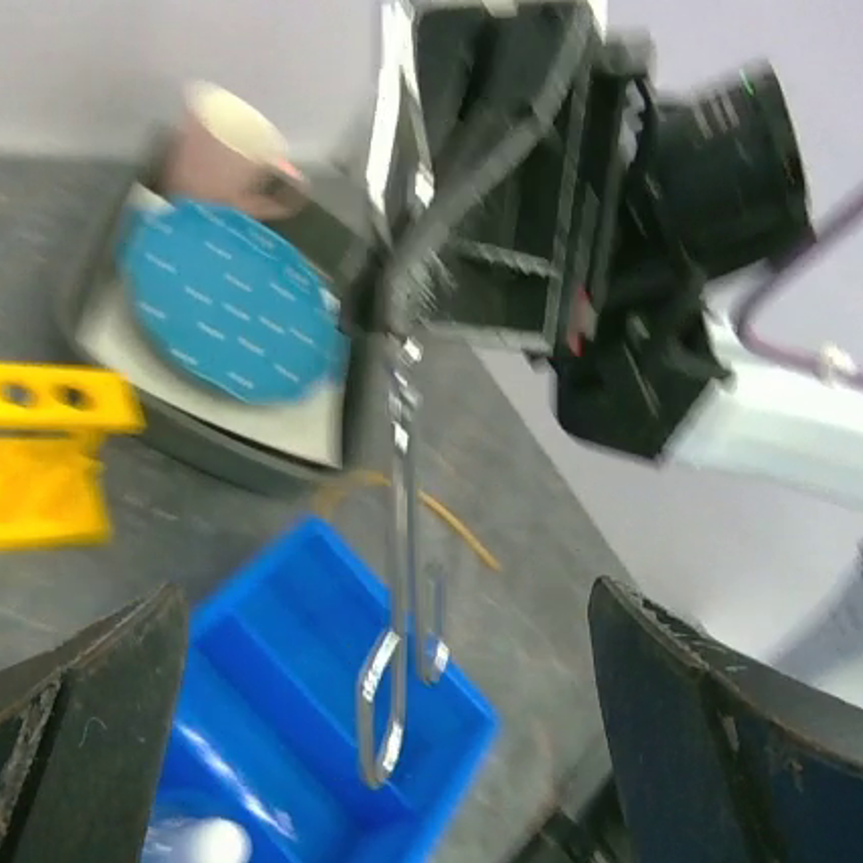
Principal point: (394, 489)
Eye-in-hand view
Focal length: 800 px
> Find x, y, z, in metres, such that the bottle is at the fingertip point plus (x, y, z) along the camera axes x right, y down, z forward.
[-0.093, 0.156, 0.226]
